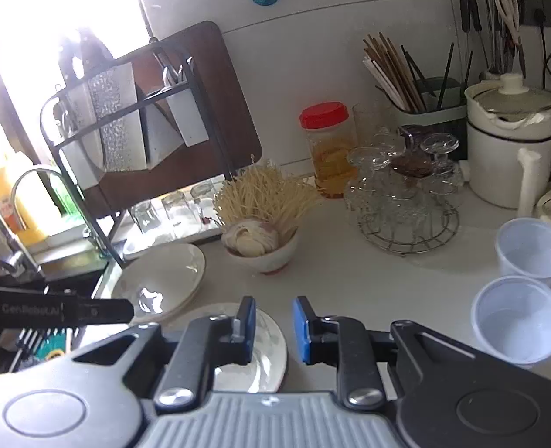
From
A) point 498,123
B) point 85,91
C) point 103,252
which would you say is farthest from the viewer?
point 103,252

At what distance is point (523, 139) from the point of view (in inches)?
14.41

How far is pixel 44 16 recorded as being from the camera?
20.05 inches

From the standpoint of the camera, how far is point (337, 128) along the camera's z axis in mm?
557

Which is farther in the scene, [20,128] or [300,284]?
[20,128]

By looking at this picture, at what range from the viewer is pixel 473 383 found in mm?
53

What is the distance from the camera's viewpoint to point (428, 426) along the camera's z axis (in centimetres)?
4.4

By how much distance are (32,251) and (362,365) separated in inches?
41.41

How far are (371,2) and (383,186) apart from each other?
1.239 feet

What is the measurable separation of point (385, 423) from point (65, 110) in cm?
58.9

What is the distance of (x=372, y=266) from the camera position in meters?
0.456

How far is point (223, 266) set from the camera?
545 mm

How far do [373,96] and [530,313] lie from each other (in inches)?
19.33

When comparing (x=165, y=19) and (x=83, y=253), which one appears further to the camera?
(x=83, y=253)

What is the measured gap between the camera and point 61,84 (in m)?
0.418

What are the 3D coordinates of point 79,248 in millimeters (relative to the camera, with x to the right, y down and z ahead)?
(-527, 65, 750)

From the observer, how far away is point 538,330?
0.263 metres

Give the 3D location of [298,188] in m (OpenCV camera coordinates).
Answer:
(0.035, -0.054, 0.487)

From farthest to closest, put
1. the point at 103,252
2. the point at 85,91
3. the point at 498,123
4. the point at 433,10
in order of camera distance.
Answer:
1. the point at 103,252
2. the point at 433,10
3. the point at 85,91
4. the point at 498,123

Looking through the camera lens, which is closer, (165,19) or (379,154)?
(379,154)

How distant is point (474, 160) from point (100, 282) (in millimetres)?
767

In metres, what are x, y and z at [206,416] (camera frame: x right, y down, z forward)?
(-0.012, 0.035, 0.050)

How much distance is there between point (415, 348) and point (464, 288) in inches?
14.72
